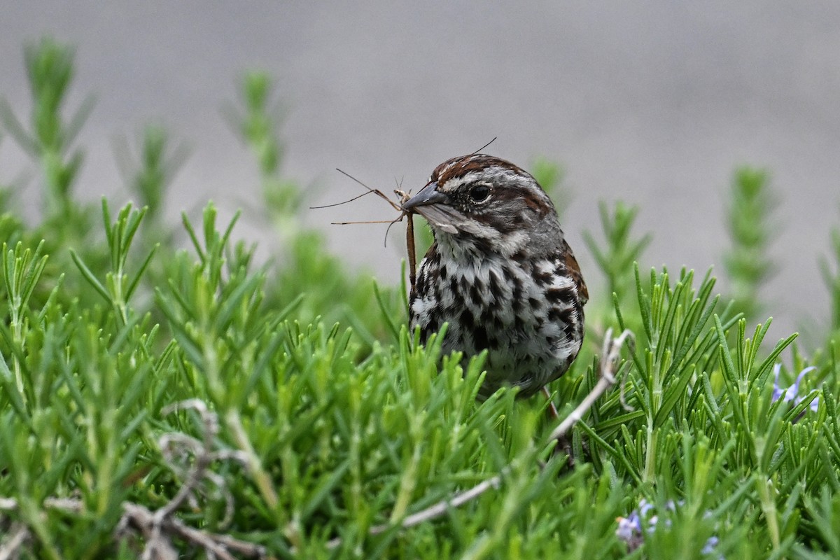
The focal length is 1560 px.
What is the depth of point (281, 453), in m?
0.262
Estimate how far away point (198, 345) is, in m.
0.264
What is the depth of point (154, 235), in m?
0.485
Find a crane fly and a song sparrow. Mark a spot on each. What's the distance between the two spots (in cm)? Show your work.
Crane fly: pixel (390, 222), depth ~ 41.6 cm
Song sparrow: pixel (498, 273), depth ~ 41.6 cm
Gap across the image ~ 3.2 cm
Depth gap = 41.6 - 41.6 = 0.0 cm
Total distance = sqrt(gap across the image**2 + depth gap**2) = sqrt(3.2**2 + 0.0**2) = 3.2 cm
